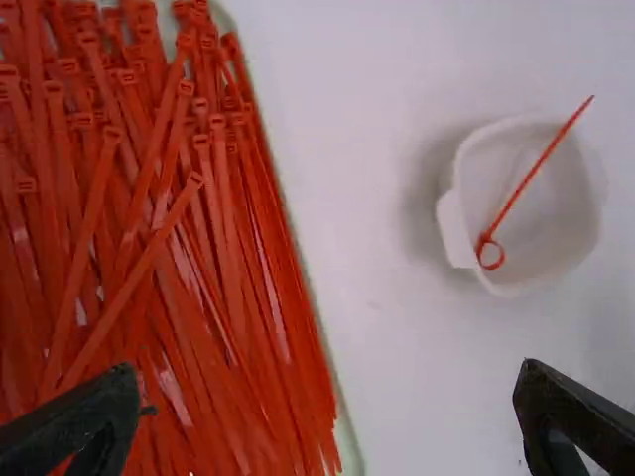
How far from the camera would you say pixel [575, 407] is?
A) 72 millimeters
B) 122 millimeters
A
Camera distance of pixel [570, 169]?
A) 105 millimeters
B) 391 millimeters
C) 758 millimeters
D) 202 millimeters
B
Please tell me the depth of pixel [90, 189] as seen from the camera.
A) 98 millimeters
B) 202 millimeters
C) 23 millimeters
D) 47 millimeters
B
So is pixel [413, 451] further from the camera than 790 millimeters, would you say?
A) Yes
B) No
B
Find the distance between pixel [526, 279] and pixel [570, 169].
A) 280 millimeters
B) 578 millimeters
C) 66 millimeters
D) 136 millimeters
D
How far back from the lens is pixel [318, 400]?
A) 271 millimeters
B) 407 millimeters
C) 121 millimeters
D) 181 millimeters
A
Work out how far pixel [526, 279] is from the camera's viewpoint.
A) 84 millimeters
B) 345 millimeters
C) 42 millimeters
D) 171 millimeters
B
